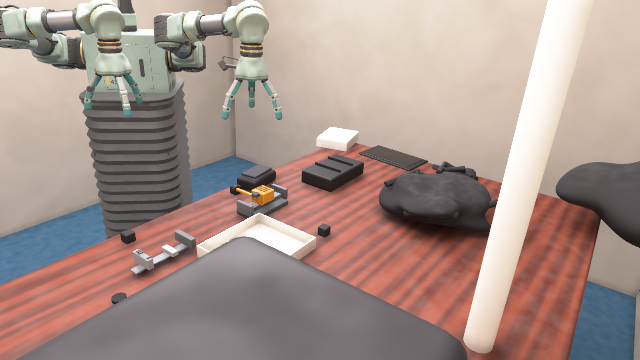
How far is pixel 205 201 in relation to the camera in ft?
4.360

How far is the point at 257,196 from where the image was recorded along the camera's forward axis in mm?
1217

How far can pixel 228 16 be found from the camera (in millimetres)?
1069

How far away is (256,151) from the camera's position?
3.596m

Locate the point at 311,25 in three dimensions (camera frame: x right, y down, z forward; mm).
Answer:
(-58, -1055, 2890)

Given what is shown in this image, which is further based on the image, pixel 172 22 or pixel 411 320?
pixel 172 22

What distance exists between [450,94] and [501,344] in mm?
1875

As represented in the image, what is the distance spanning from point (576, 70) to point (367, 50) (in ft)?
3.865

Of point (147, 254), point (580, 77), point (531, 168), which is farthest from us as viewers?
point (580, 77)

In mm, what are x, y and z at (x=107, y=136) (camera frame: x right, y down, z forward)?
(-743, -152, 1479)

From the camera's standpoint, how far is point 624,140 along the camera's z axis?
6.720ft

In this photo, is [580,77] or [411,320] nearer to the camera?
[411,320]

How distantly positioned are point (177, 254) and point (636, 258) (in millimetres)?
2288

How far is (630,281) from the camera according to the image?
2221 millimetres

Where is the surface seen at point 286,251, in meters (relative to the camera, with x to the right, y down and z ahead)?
(-0.087, 0.185, 1.097)

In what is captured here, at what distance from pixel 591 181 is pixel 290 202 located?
2.890 ft

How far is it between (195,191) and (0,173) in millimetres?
1150

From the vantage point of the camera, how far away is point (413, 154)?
2736 mm

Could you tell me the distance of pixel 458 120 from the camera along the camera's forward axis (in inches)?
98.24

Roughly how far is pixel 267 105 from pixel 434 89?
138.2 cm

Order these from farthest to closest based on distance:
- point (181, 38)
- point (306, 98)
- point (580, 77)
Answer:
1. point (306, 98)
2. point (580, 77)
3. point (181, 38)

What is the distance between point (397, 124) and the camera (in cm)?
273.8

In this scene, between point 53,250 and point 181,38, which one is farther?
point 53,250
